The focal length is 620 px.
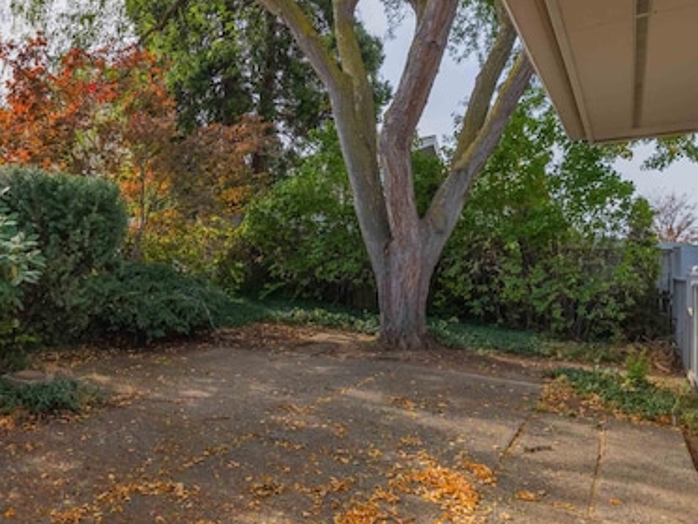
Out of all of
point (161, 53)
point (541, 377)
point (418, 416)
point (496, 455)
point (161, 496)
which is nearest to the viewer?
point (161, 496)

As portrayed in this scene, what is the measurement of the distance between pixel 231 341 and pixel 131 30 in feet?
20.4

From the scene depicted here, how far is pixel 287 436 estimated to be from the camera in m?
3.92

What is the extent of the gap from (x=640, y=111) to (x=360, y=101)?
420 cm

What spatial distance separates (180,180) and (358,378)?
3757 millimetres

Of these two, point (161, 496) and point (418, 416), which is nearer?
point (161, 496)

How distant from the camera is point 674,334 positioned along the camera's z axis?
28.0 ft

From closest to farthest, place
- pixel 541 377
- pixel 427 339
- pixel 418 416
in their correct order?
1. pixel 418 416
2. pixel 541 377
3. pixel 427 339

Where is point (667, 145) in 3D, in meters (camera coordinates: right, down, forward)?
(5.56, -2.10, 12.08)

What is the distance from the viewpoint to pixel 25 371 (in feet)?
15.2

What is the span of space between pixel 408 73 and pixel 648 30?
469 cm

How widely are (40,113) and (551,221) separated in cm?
704

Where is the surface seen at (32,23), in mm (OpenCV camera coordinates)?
(-4679, -3549, 8573)

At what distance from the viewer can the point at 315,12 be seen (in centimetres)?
1409

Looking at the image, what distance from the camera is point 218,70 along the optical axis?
13942 millimetres

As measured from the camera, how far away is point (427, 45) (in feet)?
23.6

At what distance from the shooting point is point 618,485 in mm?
3520

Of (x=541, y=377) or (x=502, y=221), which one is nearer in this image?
(x=541, y=377)

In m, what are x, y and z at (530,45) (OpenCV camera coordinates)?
(0.80, -0.98, 2.95)

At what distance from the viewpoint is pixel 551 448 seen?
4.10 metres

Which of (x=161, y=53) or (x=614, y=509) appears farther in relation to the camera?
(x=161, y=53)

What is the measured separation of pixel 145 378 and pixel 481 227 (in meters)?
5.82

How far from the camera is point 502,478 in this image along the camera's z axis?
3.48 meters
